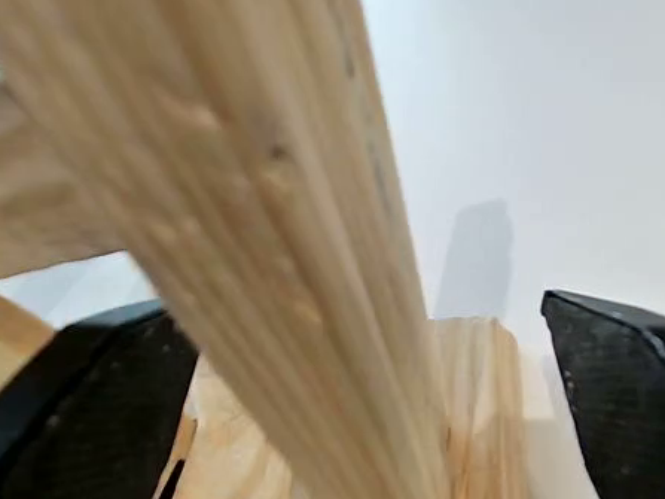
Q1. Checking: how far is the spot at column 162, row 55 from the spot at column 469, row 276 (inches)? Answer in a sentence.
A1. Going straight from the spot at column 162, row 55 to the spot at column 469, row 276 covers 5.6 inches.

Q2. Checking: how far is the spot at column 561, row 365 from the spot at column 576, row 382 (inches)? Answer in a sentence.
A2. Going straight from the spot at column 561, row 365 to the spot at column 576, row 382 covers 0.2 inches.

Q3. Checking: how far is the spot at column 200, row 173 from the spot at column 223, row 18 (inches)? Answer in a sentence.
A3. Going straight from the spot at column 200, row 173 to the spot at column 223, row 18 covers 0.6 inches.

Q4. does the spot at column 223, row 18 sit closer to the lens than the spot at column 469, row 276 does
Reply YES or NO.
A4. YES.

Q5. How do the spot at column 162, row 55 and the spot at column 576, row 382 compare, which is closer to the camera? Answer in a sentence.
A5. From the camera's viewpoint, the closer of the spot at column 162, row 55 and the spot at column 576, row 382 is the spot at column 162, row 55.

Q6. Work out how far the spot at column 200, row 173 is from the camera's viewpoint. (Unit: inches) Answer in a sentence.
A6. The depth of the spot at column 200, row 173 is 1.9 inches.

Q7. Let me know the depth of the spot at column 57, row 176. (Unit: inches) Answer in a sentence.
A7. From the lens, the spot at column 57, row 176 is about 2.5 inches away.

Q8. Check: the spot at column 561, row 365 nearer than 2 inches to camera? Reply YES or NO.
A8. NO.

